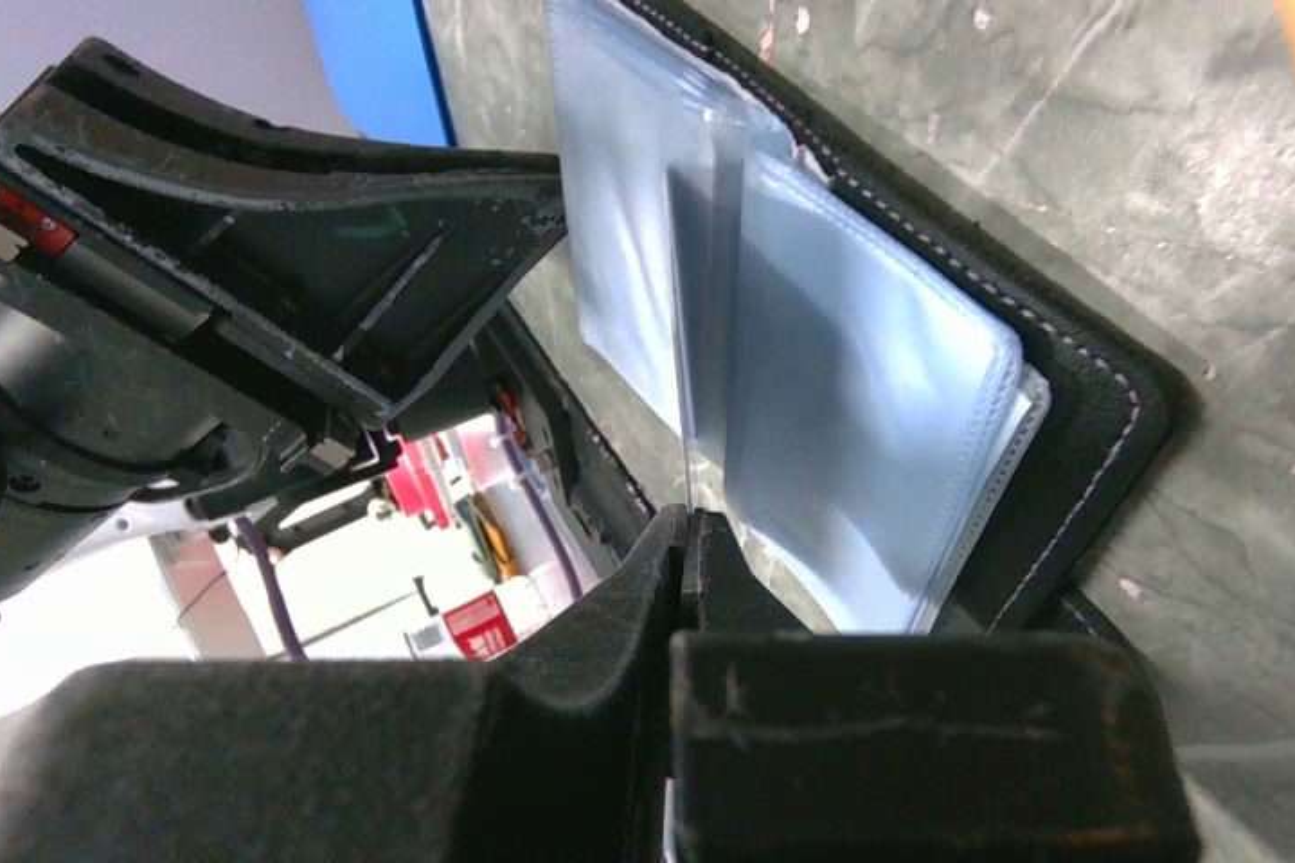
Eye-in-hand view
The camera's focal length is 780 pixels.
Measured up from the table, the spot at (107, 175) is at four inches.
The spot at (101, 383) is five inches above the table.
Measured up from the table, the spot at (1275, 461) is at zero inches.
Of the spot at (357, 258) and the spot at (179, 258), the spot at (357, 258) is lower.
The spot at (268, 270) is three inches above the table.
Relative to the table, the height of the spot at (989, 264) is zero inches.
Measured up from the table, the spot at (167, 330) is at four inches.
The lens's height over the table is three inches.
